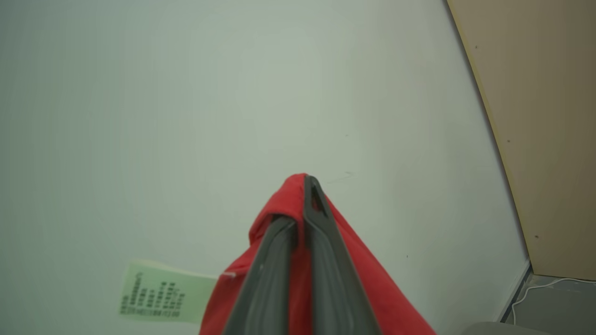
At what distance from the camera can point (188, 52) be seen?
37.7 cm

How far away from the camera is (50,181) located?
0.289 m

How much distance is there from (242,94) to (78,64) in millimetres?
238

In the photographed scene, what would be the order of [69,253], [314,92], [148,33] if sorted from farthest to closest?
1. [314,92]
2. [148,33]
3. [69,253]

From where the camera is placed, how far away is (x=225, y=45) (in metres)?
0.407

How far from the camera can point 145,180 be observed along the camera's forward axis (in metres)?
0.332

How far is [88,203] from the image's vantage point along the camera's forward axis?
303mm

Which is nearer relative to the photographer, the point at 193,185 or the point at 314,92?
the point at 193,185

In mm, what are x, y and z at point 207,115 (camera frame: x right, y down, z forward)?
(-147, -75, 379)

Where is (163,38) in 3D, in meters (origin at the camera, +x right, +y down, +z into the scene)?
(-0.214, -0.199, 0.362)

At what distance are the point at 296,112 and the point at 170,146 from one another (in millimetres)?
233

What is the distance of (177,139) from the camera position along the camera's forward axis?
35.6 centimetres

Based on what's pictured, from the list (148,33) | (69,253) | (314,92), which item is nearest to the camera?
(69,253)

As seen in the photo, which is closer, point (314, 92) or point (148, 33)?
point (148, 33)

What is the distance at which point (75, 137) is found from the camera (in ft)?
0.995

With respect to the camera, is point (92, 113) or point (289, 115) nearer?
point (92, 113)

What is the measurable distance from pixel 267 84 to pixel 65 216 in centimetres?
36.6

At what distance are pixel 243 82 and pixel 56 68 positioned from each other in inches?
10.52

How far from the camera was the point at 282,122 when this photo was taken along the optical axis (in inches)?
17.29

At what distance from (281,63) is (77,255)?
1.469 feet

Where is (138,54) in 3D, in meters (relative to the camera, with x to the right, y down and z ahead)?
(-0.244, -0.166, 0.345)

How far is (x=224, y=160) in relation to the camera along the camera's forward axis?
1.258 feet

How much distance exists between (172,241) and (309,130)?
310mm
